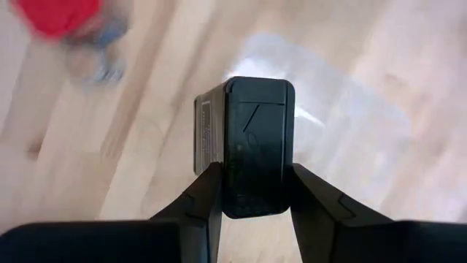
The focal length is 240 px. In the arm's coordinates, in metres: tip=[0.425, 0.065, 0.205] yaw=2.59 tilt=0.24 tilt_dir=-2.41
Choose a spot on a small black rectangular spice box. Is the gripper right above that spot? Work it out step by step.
Small black rectangular spice box: pixel (251, 149)
Going straight down, the gripper lands at: (257, 171)
Gap right in the image ~ -0.005 m
Gap up in the image ~ 0.012 m
Image right, in the arm's axes = (cos(yaw), sin(yaw)) = (cos(2.59), sin(2.59)) = (-0.852, 0.524)
Image up, in the arm's axes = (-sin(yaw), cos(yaw)) = (-0.524, -0.852)
Move = gap right * image right + gap up * image up = -0.005 * (-0.852, 0.524) + 0.012 * (-0.524, -0.852) = (-0.002, -0.013) m
Goal = tip + move = (0.425, 0.065) + (-0.002, -0.013) = (0.423, 0.052) m
Length of the move = sqrt((-0.002)**2 + (-0.013)**2) = 0.013 m
Lined up (within 0.02 m)? 0.013 < 0.02, so yes
